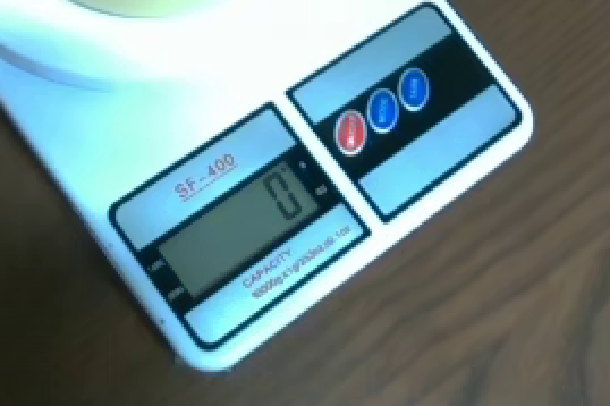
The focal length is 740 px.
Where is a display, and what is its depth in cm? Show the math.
Pixel: (268, 209)
Edge pixels: (176, 272), (302, 184)
Span in pixels = √((302 − 176)² + (272 − 184)²) = 154 px
Actual span ≈ 5.1 cm
Distance from the camera = focal length × actual span ÷ span in pixels = 740 × 5.1 ÷ 154 = 24.5 cm
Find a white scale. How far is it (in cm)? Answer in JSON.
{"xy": [257, 130], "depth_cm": 24.5}
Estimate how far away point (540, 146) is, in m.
0.27
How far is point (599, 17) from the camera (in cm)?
29.3
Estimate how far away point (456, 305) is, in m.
0.25
